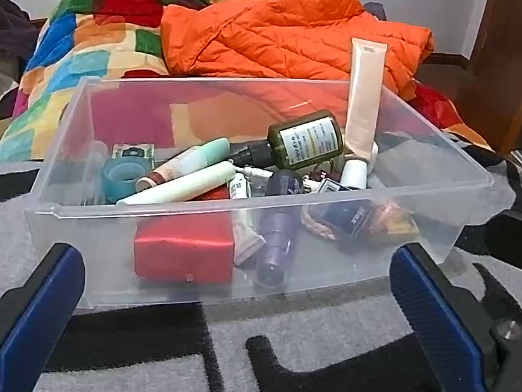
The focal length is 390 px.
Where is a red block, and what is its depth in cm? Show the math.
Position in the image: (183, 251)
Edge pixels: (133, 248), (234, 248)
Size in pixels = 234 - 133 = 101 px
Real size ≈ 4.7 cm
Distance = focal length · real size / size in pixels = 390 · 4.7 / 101 = 18.1 cm
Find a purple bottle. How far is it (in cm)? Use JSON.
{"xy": [281, 237], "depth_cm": 18.2}
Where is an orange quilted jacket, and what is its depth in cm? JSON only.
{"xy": [289, 34], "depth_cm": 64.8}
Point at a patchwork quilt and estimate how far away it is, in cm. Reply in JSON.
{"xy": [124, 2], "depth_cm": 79.8}
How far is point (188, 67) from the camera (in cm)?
63.5
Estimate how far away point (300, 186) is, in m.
0.270
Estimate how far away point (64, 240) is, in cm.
15.5
